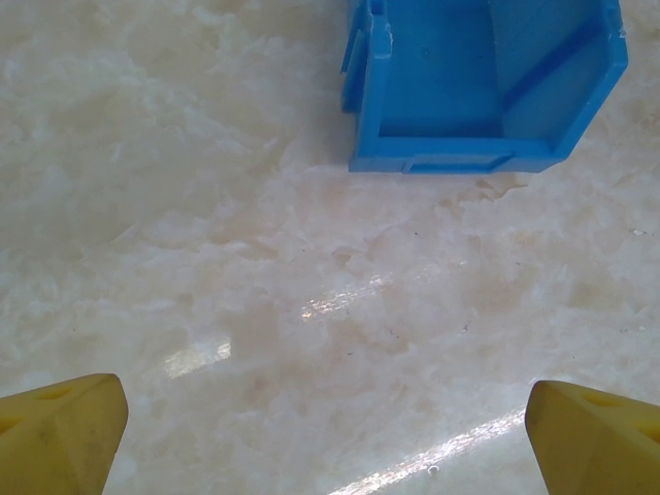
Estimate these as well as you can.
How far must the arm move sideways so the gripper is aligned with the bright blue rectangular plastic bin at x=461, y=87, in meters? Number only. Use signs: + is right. +0.116
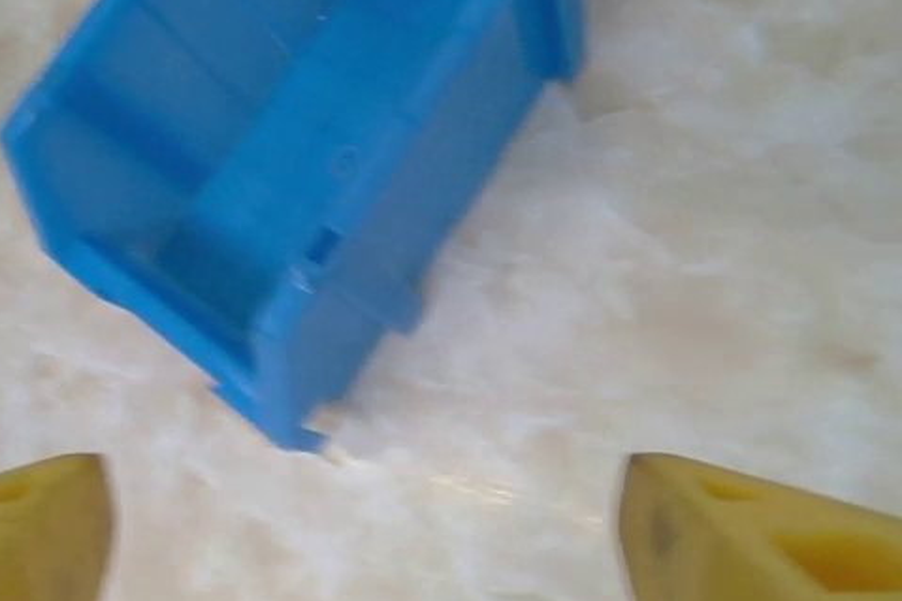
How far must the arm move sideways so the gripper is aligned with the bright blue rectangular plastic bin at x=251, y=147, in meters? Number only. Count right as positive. -0.057
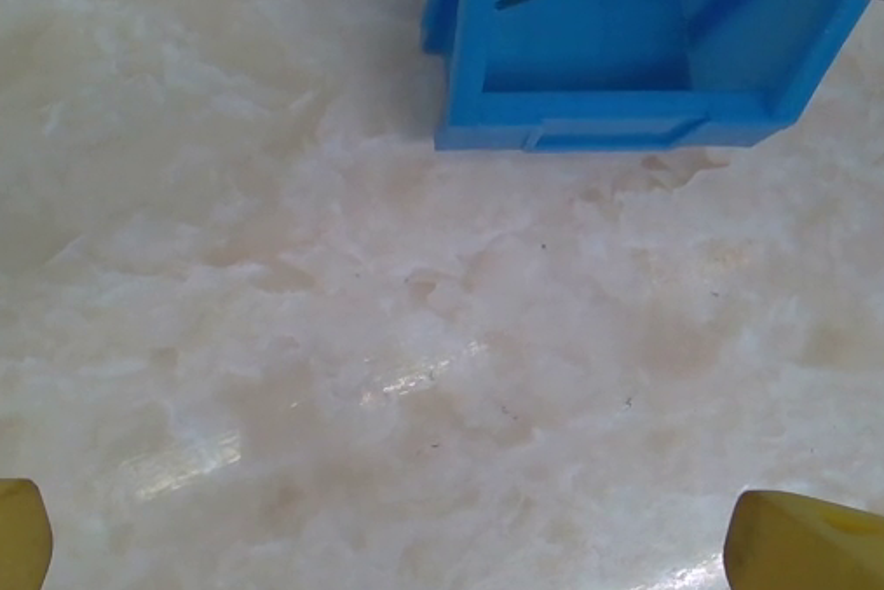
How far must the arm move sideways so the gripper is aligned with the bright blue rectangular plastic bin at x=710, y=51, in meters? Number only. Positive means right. +0.161
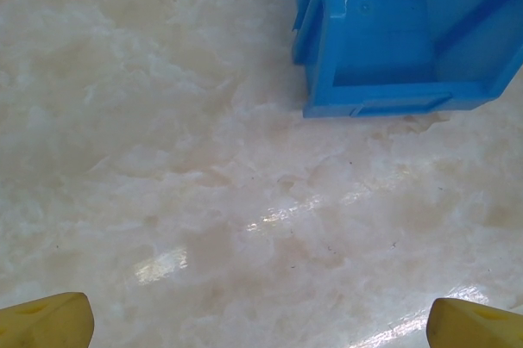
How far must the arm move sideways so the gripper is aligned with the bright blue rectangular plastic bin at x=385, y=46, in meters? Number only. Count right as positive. +0.120
